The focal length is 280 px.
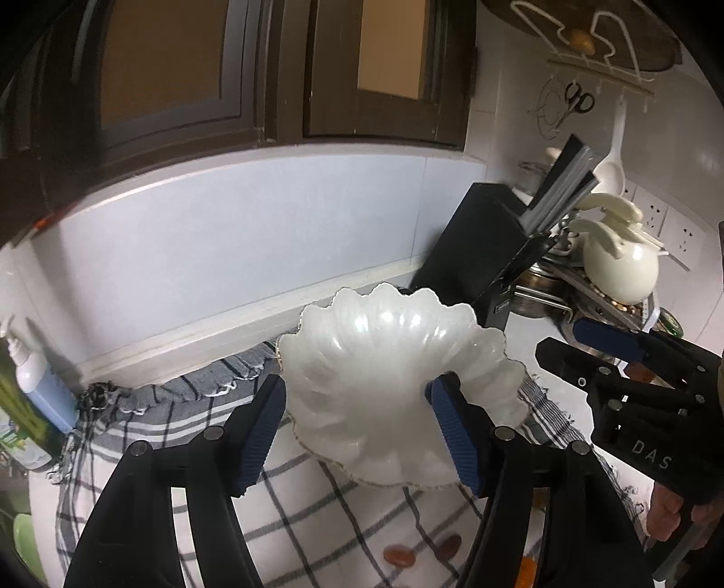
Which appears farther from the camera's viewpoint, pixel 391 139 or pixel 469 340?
pixel 391 139

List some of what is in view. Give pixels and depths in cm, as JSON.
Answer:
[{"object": "white scalloped shell-shaped bowl", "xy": [384, 358], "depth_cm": 37.1}, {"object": "checked cloth", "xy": [316, 511], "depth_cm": 21.2}, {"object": "black knife block", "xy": [479, 244], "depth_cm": 33.6}]

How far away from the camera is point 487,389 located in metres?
0.307

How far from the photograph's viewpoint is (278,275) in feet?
1.199

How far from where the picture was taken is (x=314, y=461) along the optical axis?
25.7 cm

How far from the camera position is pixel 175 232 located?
0.250 m

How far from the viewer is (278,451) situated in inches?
10.30

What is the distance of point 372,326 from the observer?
38.9cm

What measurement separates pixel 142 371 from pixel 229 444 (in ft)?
1.096

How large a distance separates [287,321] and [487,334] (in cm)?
27.9

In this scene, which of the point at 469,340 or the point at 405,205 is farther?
the point at 405,205

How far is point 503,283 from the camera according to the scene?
1.157ft

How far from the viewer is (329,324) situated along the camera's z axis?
1.184 ft

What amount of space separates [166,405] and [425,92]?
25.85 inches

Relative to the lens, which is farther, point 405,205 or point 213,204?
point 405,205

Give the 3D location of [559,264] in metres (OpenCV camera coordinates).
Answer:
(0.348, -0.073, 0.387)

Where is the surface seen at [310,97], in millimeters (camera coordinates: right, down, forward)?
(-66, -285, 296)

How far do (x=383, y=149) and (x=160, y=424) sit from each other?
0.481 m
